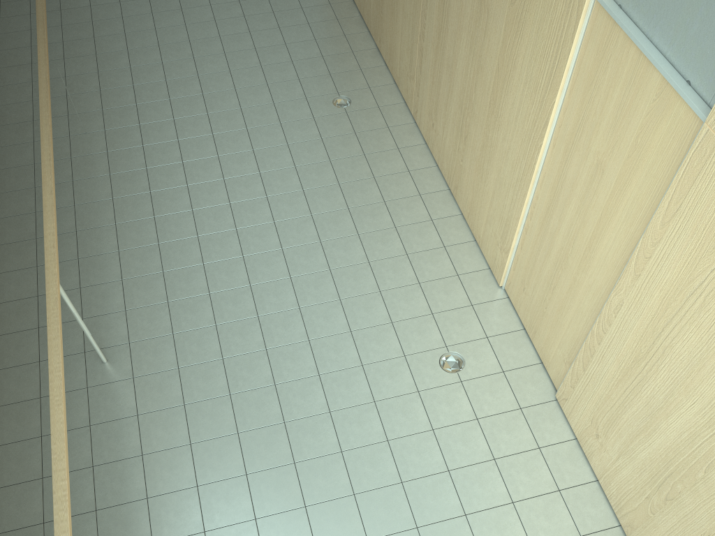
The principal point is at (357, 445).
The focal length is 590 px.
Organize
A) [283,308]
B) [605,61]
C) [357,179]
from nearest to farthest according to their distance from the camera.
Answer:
[605,61], [283,308], [357,179]

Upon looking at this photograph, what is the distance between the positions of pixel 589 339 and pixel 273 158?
3434 mm

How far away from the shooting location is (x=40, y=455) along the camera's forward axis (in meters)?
3.96

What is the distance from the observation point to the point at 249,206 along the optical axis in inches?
200

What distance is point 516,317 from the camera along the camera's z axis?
4.52 m

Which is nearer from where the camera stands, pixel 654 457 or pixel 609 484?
pixel 654 457

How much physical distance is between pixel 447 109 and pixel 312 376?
100.0 inches

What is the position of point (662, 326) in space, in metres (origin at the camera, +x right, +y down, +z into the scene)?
(1.50, -0.58, 2.91)

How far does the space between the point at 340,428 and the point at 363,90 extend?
3853 mm

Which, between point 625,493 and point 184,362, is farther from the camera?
point 184,362

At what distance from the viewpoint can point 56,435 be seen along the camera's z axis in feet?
10.0

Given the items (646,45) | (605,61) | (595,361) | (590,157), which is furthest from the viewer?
(595,361)

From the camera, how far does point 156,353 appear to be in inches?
171

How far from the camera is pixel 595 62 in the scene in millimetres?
2984

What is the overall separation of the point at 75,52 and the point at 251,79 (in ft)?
6.32

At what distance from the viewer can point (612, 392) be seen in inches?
137

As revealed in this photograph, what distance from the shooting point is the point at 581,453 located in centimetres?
397

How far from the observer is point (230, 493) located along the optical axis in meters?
3.83

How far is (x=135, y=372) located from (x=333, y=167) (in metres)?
2.63

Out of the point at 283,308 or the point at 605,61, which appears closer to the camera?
the point at 605,61

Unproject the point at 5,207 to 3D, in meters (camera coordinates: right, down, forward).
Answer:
(-3.01, -2.04, 5.07)

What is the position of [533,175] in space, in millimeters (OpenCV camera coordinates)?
(1120, -1716, 3768)

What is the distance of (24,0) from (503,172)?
20.3ft
